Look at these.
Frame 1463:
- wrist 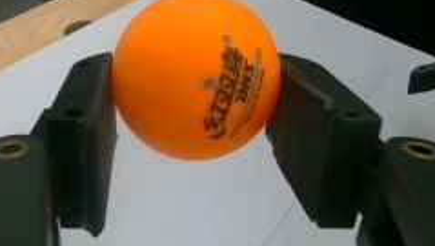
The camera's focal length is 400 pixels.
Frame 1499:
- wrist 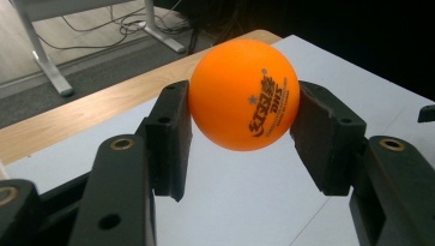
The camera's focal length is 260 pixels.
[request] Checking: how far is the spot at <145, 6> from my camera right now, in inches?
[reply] Approx. 75.0 inches
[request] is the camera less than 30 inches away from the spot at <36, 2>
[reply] No
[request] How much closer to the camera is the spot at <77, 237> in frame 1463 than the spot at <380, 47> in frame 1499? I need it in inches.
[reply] 33.3 inches
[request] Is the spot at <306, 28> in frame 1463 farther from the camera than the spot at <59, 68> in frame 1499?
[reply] No
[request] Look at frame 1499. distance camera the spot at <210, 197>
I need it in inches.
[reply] Approx. 12.2 inches
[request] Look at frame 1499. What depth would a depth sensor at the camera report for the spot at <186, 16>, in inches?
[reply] Approx. 91.0 inches
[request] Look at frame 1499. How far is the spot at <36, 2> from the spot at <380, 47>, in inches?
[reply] Approx. 67.7 inches
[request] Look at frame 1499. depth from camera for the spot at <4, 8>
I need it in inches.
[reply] Approx. 84.7 inches
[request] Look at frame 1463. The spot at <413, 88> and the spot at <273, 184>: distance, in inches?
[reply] Approx. 5.7 inches
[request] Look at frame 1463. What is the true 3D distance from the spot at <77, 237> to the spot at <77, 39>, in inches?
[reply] Approx. 9.5 inches
